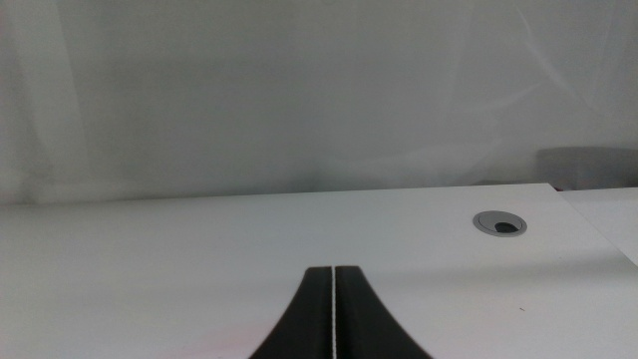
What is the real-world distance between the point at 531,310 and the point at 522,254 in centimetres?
8.6

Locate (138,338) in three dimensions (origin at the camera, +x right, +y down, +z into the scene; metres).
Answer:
(-0.142, 0.127, 0.368)

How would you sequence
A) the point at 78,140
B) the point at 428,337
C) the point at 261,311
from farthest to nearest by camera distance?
the point at 78,140, the point at 261,311, the point at 428,337

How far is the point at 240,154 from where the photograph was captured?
58.7 centimetres

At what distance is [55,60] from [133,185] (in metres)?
0.173

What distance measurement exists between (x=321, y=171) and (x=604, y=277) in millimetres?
339

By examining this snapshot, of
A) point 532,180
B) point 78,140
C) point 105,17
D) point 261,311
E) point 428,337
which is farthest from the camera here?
point 532,180

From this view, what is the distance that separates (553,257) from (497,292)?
0.293 ft

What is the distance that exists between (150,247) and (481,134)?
1.467 ft

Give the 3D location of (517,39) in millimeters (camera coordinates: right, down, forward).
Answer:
(257, -178, 565)

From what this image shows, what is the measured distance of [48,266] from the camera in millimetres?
468

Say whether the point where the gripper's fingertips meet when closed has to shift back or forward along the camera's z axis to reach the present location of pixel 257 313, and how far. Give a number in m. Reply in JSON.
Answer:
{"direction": "forward", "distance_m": 0.270}

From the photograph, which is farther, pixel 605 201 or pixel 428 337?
pixel 605 201

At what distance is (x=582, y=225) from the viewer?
0.502m

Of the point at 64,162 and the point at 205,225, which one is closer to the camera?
the point at 205,225

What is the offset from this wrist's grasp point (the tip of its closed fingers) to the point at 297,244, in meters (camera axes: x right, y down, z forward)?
(-0.023, 0.036, 0.366)

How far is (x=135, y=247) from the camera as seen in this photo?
0.494m

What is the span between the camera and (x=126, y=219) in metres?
0.553

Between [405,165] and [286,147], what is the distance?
6.55 inches

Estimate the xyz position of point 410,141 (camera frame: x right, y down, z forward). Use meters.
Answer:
(0.132, -0.055, 0.606)

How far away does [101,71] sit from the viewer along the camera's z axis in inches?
20.73

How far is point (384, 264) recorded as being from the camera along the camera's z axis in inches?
17.53

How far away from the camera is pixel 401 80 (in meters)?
0.568

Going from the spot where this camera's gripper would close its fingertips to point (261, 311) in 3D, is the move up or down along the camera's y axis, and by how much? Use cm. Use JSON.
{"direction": "down", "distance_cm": 8.0}

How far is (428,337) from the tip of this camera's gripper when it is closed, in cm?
26.7

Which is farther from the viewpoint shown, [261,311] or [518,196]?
[518,196]

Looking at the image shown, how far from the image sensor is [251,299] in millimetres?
406
